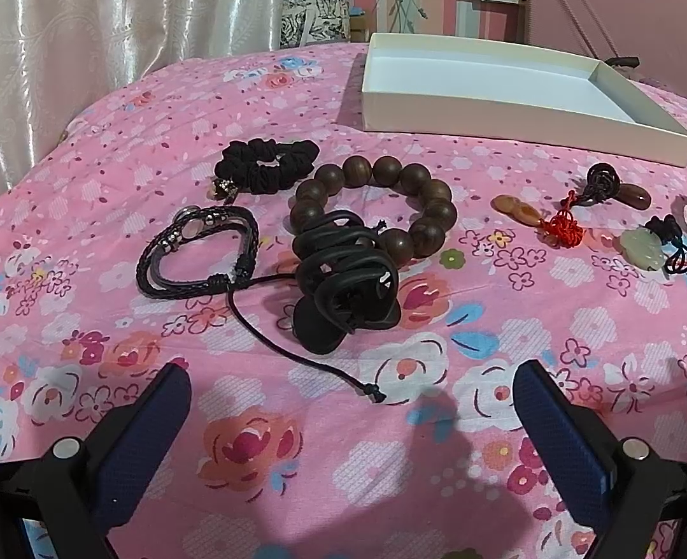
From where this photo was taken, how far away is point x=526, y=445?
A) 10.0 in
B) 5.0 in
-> B)
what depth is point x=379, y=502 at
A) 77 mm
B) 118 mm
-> B)
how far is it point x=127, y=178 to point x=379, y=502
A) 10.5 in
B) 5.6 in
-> A)
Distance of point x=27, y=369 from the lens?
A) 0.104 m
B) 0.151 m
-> B)
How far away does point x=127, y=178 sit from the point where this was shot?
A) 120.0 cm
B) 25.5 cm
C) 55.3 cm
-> B)
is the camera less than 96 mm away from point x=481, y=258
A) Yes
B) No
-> B)
